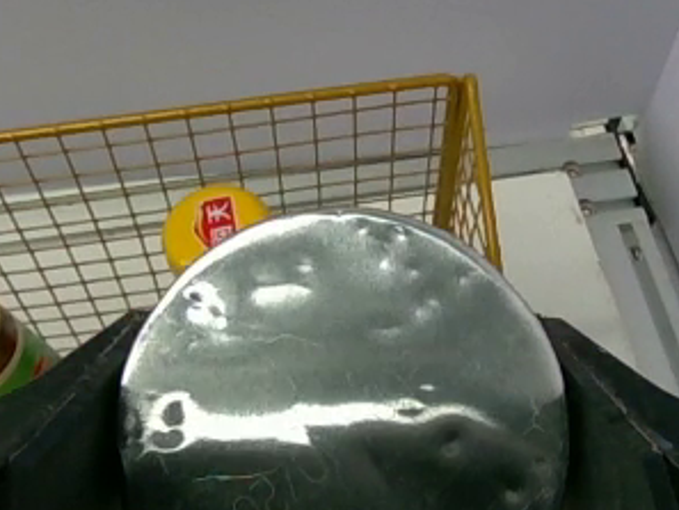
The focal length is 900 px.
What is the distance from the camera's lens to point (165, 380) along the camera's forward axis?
0.359 ft

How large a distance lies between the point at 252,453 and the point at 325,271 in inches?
0.91

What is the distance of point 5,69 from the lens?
464mm

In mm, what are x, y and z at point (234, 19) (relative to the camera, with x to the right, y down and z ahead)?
(-54, -121, 458)

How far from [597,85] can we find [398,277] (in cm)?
47.8

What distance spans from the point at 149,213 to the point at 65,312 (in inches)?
2.97

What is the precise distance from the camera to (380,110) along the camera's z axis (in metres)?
0.540

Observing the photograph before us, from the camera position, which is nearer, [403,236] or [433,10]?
[403,236]

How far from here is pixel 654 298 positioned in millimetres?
528

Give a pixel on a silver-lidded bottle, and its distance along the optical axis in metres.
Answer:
[341, 435], 0.106 metres

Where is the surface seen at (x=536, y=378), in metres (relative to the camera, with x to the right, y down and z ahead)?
(0.023, 0.014, 0.107)

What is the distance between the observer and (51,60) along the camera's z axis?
46.4cm

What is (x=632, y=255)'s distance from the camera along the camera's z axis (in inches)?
21.64

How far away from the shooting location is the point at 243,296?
4.34 inches

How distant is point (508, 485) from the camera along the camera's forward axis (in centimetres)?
10.5

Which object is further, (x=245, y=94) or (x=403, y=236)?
(x=245, y=94)

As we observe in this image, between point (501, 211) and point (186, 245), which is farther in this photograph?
point (501, 211)

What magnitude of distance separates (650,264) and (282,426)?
476mm
